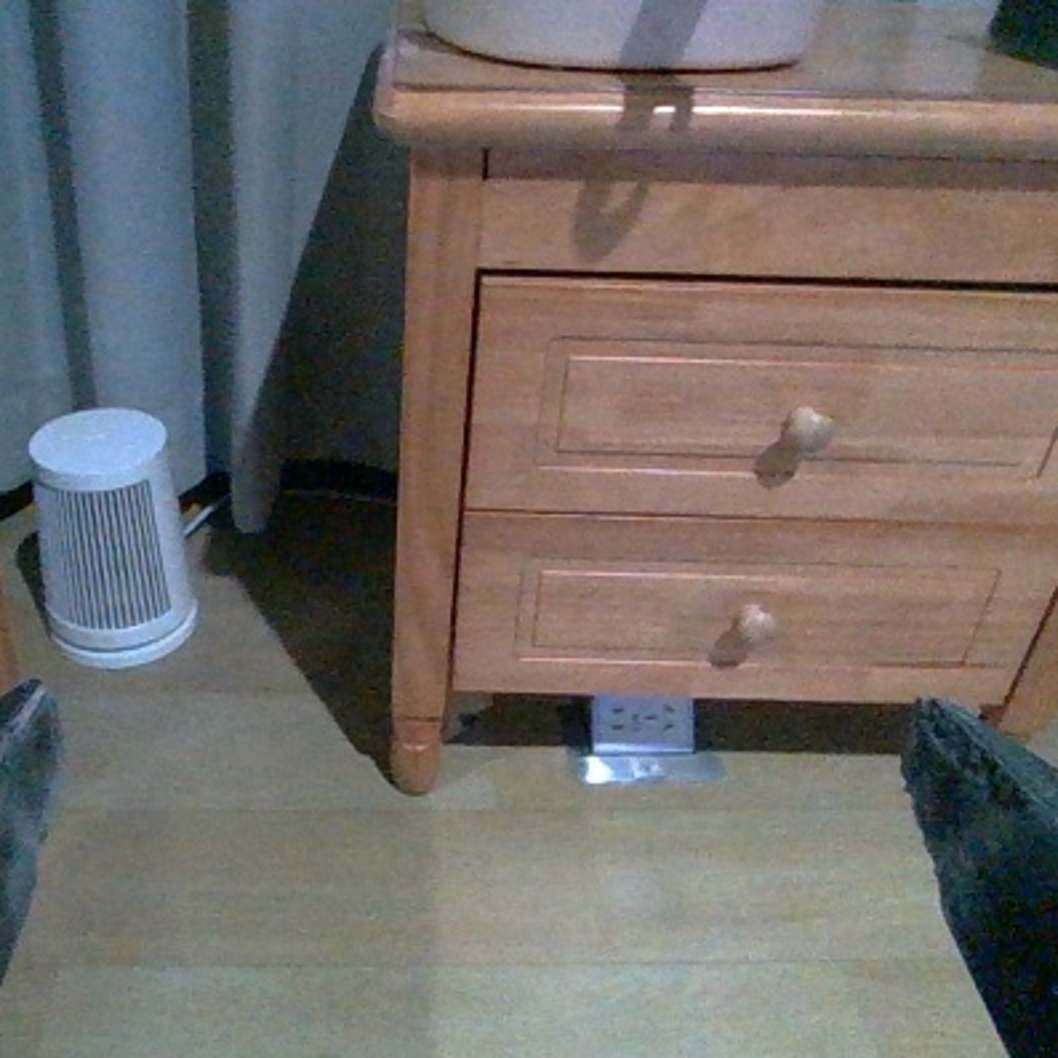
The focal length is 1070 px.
The span of the small white cylindrical appliance from edge to edge is 4.5 inches.
The longest visible dimension of the small white cylindrical appliance is 8.7 inches.
